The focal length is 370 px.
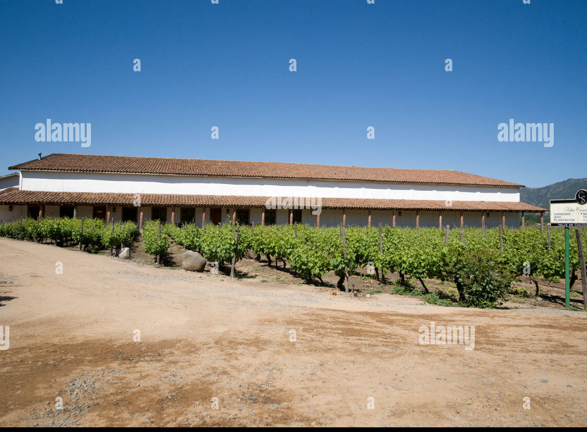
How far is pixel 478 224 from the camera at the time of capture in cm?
3306

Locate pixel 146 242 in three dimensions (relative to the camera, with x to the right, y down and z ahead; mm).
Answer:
(-6708, 1219, 17083)

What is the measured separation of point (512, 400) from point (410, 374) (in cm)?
109

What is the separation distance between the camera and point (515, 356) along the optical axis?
5.14 metres

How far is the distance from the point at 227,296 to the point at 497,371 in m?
6.44

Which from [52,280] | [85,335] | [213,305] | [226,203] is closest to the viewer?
[85,335]

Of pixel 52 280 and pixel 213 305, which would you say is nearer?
pixel 213 305

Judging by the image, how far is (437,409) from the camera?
11.7ft

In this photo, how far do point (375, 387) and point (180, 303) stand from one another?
17.7 ft

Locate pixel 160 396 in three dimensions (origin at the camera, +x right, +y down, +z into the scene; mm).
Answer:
(-1366, 1849, 3793)

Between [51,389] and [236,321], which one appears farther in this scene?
[236,321]

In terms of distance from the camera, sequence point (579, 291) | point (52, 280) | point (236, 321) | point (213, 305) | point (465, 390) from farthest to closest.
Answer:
point (579, 291) > point (52, 280) > point (213, 305) > point (236, 321) > point (465, 390)

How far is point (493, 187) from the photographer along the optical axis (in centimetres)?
3511

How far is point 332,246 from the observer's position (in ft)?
43.0

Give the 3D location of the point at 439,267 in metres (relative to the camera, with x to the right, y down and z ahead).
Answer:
(4.23, 1.51, 10.80)

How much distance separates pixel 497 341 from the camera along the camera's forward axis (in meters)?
5.91

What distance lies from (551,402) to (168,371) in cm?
417

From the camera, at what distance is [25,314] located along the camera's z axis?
6.79 meters

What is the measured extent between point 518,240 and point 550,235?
1366mm

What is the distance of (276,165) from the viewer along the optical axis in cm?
3485

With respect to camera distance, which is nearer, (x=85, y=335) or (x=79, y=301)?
(x=85, y=335)

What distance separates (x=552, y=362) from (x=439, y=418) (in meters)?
2.59
